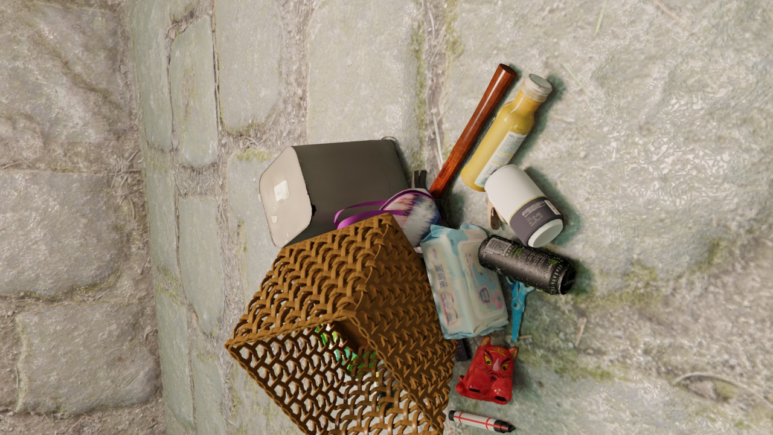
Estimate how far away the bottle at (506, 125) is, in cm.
80.9
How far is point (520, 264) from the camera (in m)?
0.77
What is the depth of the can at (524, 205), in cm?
79.0
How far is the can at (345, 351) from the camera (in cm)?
119.9
